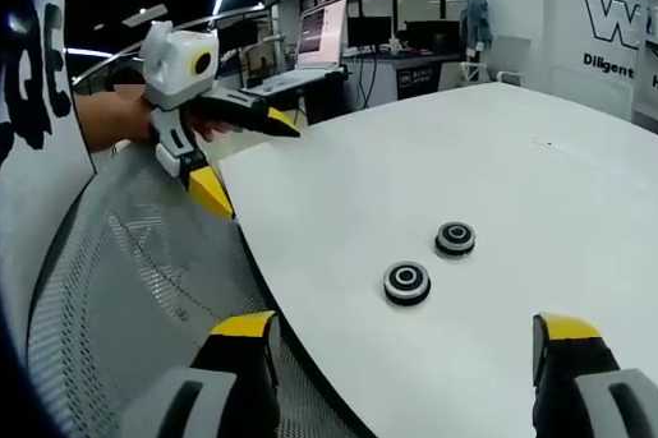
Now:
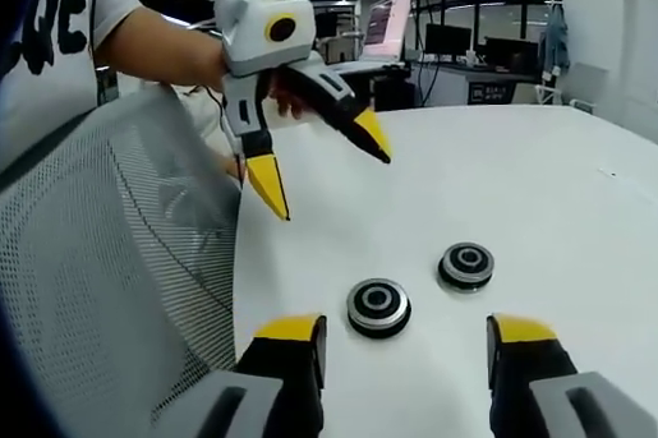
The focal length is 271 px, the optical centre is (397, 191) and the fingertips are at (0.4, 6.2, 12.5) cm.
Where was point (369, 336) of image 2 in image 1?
[405, 304]
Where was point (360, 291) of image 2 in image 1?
[393, 272]
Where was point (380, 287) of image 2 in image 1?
[407, 268]
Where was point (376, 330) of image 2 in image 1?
[408, 299]
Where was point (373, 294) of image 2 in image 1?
[403, 273]
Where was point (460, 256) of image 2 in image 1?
[450, 232]
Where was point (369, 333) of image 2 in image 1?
[405, 302]
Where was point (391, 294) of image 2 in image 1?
[416, 272]
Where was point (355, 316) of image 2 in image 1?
[391, 289]
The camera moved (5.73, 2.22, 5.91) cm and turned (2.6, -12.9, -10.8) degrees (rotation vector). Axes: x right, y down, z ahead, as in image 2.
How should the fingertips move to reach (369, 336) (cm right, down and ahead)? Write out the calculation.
In image 1: (405, 304)
Lens distortion: significant, but it mostly cancels in the depth
Without the rotation = (405, 304) rotated by (-2.6, 12.9, 10.8) degrees = (444, 327)
Shift in x = 444 - 369 = 75 px
Pixels from centre = 444 - 397 = 47 px
Depth = (focal length * move right - pixels from centre * move ahead) / shift = (271 * 5.73 - 47 * 5.91) / 75 = (1552.83 - 277.77) / 75 = 1275.06 / 75 = 17.0 cm
Right of the camera ≈ -2.0 cm
Down from the camera ≈ 10.2 cm
From the fingertips = (right, down, depth) - fingertips = (-2.0, 10.2, 17.0) - (0.4, 6.2, 12.5) = (-2.4, 4.0, 4.5) cm
Between the fingers? no
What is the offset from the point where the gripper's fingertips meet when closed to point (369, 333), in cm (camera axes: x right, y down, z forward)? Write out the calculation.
In image 1: (405, 302)
Lens distortion: significant, but it mostly cancels in the depth
Without the rotation = (405, 302) rotated by (-2.6, 12.9, 10.8) degrees = (444, 325)
Shift in x = 444 - 369 = 75 px
Pixels from centre = 444 - 397 = 47 px
Depth = (focal length * move right - pixels from centre * move ahead) / shift = (271 * 5.73 - 47 * 5.91) / 75 = (1552.83 - 277.77) / 75 = 1275.06 / 75 = 17.0 cm
Right of the camera ≈ -1.9 cm
Down from the camera ≈ 10.0 cm
From the fingertips = (right, down, depth) - fingertips = (-1.9, 10.0, 17.0) - (0.4, 6.2, 12.5) = (-2.3, 3.8, 4.5) cm
Between the fingers? no
